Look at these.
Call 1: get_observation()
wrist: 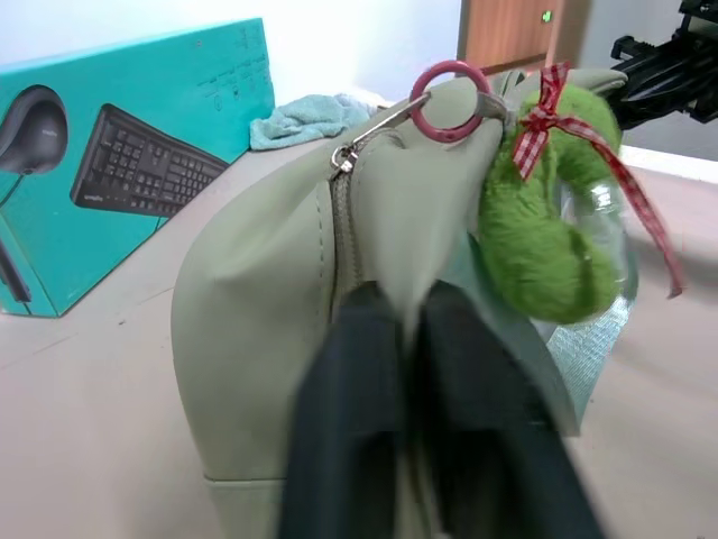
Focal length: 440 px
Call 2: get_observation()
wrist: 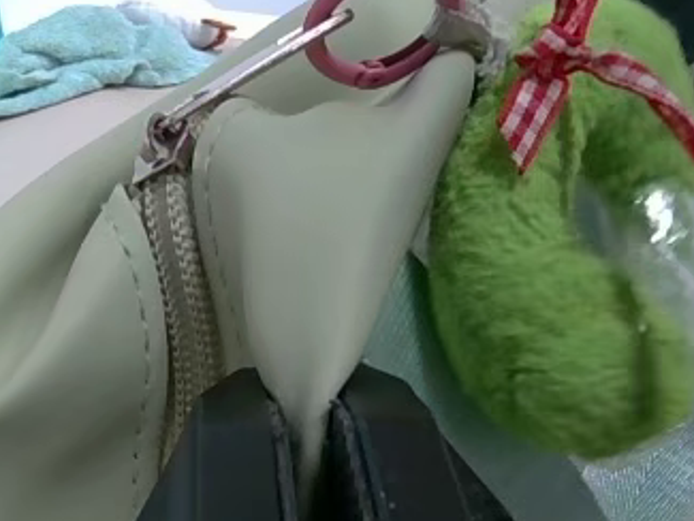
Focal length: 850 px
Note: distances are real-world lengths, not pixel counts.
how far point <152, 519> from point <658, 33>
98 mm
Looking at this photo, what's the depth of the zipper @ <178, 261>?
101 mm
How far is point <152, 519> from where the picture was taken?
62 mm
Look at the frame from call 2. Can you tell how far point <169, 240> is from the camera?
101 mm
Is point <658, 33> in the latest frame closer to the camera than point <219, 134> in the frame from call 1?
yep
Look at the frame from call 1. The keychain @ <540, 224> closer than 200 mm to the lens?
yep
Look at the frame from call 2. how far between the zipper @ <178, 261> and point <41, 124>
515 mm
